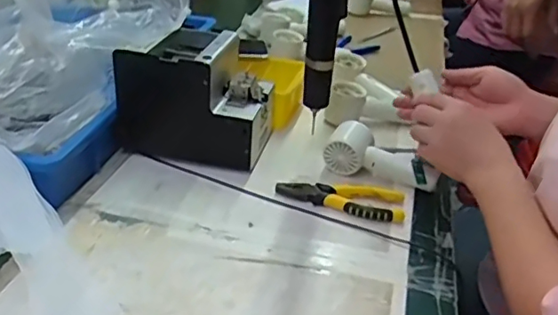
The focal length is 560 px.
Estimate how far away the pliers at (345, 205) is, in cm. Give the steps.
Opposite edges: (275, 191), (404, 213)
True size parallel to the image plane ≈ 16.0 cm
Apparent size = √((404 - 275)² + (213 - 191)²) = 131 px
Distance from the camera = focal length × true size / apparent size = 560 × 16.0 / 131 = 68.4 cm
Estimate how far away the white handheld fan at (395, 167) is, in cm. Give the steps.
Opposite edges: (329, 138), (433, 190)
True size parallel to the image plane ≈ 15.2 cm
Apparent size = √((433 - 329)² + (190 - 138)²) = 116 px
Distance from the camera = focal length × true size / apparent size = 560 × 15.2 / 116 = 73.4 cm
